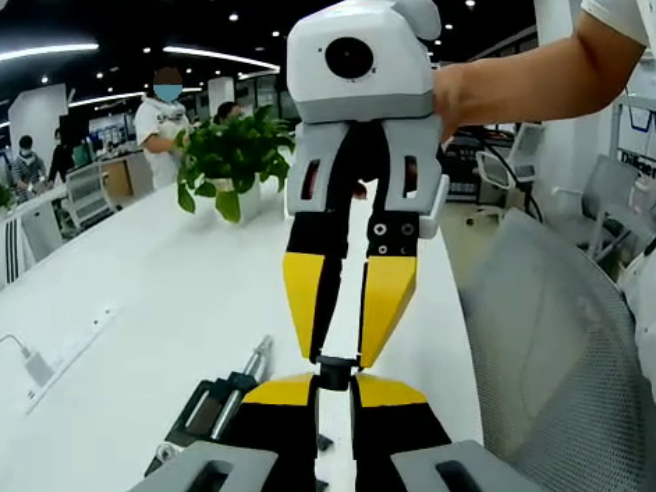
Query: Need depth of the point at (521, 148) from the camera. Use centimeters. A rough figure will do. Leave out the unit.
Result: 182
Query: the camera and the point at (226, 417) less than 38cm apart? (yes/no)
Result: Yes
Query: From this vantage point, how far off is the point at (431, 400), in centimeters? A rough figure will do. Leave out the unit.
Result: 28
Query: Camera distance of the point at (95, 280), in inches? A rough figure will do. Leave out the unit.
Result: 21
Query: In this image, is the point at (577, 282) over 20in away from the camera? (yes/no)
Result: No
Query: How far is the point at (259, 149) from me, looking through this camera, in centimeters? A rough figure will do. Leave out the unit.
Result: 69
